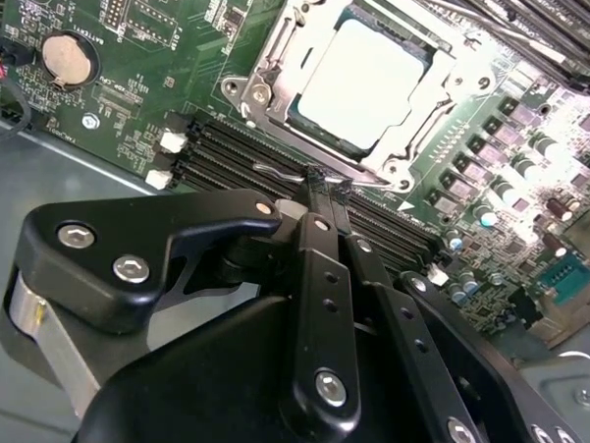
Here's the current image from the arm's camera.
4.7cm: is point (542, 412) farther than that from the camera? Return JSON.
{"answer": true}
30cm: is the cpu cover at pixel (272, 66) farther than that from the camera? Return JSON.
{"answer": false}
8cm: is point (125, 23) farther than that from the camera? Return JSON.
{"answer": true}
